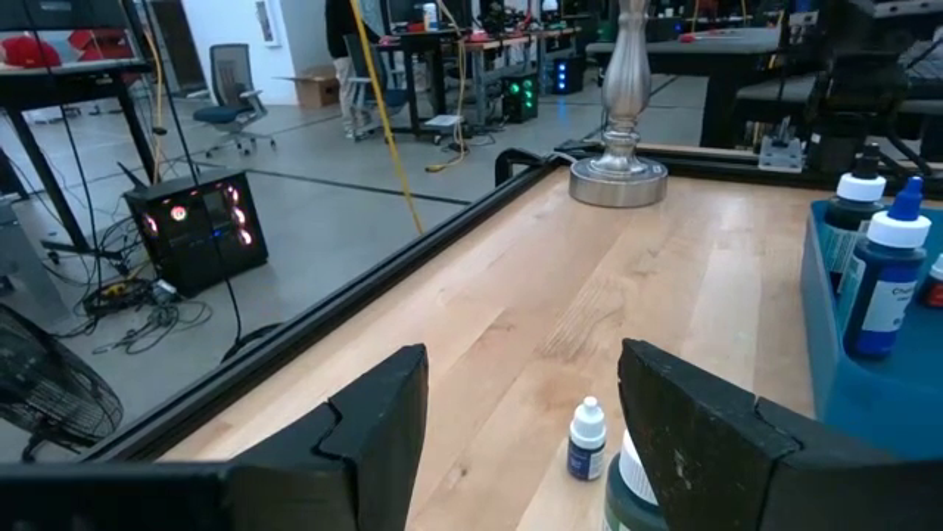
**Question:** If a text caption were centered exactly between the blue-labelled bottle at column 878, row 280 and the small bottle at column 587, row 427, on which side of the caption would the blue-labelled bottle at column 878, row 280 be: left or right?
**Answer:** right

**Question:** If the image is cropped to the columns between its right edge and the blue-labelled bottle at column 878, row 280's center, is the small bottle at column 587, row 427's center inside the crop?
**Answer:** no

